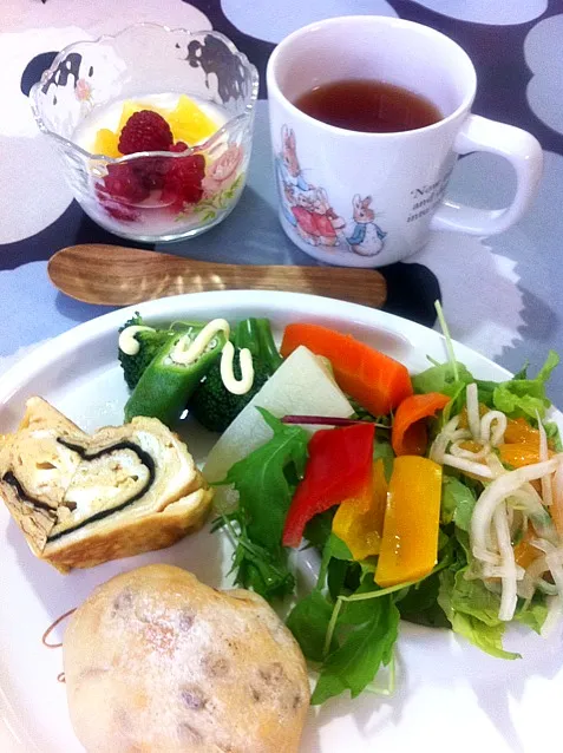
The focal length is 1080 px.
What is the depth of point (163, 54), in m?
0.498
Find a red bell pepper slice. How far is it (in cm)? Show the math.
Position in the image: (331, 475)
Edge pixels: (283, 544), (367, 423)
Apparent size = √((367 - 283)² + (544 - 423)²) = 147 px
Actual size ≈ 5.0 cm
Depth = focal length × actual size / apparent size = 1080 × 5.0 / 147 = 36.7 cm
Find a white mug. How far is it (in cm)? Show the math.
Position in the image: (392, 167)
Edge pixels: (276, 48), (484, 235)
Apparent size = √((484 - 276)² + (235 - 48)²) = 280 px
Actual size ≈ 10.4 cm
Depth = focal length × actual size / apparent size = 1080 × 10.4 / 280 = 40.1 cm
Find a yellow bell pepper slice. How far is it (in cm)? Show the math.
Position in the image: (410, 522)
Edge pixels: (400, 582), (420, 457)
Apparent size = √((420 - 400)² + (582 - 457)²) = 127 px
Actual size ≈ 4.3 cm
Depth = focal length × actual size / apparent size = 1080 × 4.3 / 127 = 36.6 cm
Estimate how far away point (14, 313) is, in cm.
43.3
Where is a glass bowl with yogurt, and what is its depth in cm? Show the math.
Position in the image: (179, 102)
Edge pixels: (66, 47), (234, 205)
Apparent size = √((234 - 66)² + (205 - 47)²) = 231 px
Actual size ≈ 9.9 cm
Depth = focal length × actual size / apparent size = 1080 × 9.9 / 231 = 46.3 cm
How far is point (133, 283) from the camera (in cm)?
43.0
